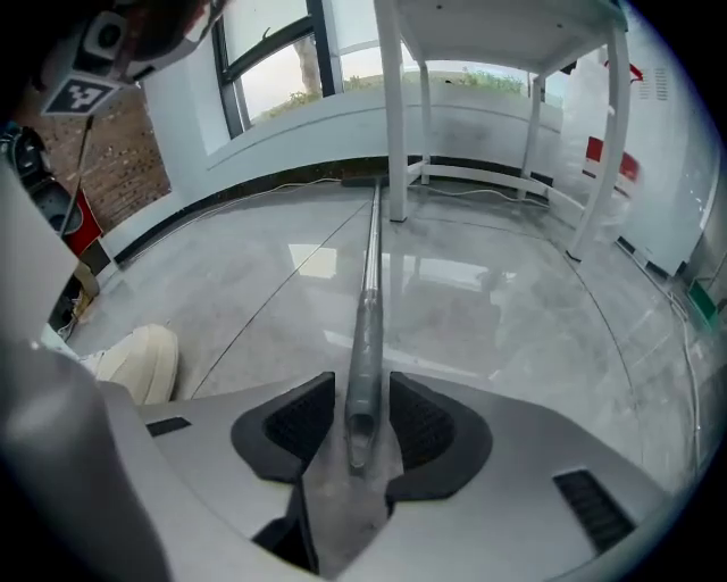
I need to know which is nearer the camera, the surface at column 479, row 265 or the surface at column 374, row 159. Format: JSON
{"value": "surface at column 479, row 265"}
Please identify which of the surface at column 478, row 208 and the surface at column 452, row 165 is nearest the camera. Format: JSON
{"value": "surface at column 478, row 208"}
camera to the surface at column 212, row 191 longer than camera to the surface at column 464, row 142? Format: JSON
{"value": true}
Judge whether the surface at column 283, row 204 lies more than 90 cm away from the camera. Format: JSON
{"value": false}
